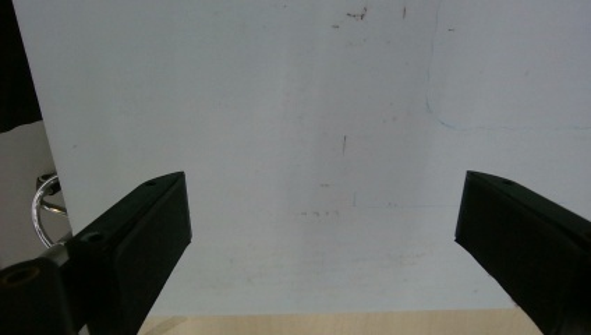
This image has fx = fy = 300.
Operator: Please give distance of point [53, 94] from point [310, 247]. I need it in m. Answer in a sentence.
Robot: It's about 0.242 metres.
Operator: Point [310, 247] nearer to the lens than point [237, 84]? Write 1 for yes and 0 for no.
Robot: 0
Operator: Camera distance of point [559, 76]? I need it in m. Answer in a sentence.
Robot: The camera is 0.241 metres from point [559, 76].
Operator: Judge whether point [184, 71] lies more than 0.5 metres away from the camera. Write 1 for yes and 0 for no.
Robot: 0
